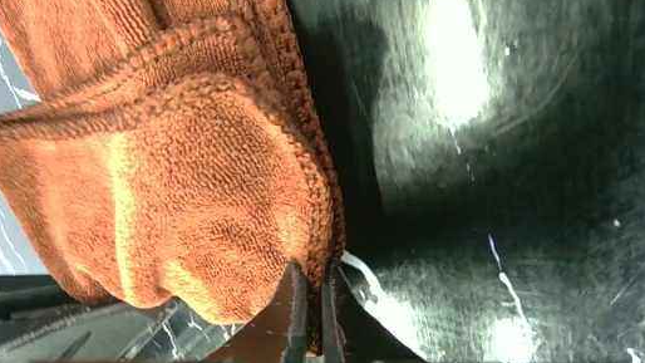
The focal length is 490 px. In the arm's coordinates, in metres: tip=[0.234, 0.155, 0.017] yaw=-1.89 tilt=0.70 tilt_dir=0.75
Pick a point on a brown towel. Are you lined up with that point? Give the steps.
Brown towel: pixel (167, 171)
Spot straight below the gripper: (330, 262)
Offset right in the image ≈ -0.033 m
Offset up in the image ≈ 0.036 m
Image right, in the arm's axes = (cos(yaw), sin(yaw)) = (cos(-1.89), sin(-1.89)) = (-0.314, -0.949)
Image up, in the arm's axes = (-sin(yaw), cos(yaw)) = (0.949, -0.314)
Move = offset right * image right + offset up * image up = -0.033 * (-0.314, -0.949) + 0.036 * (0.949, -0.314) = (0.045, 0.020) m
Goal = tip + move = (0.234, 0.155) + (0.045, 0.020) = (0.279, 0.175) m
Length of the move = sqrt(0.045^2 + 0.020^2) = 0.049 m
Lined up (within 0.02 m)? 0.049 >= 0.02, so no
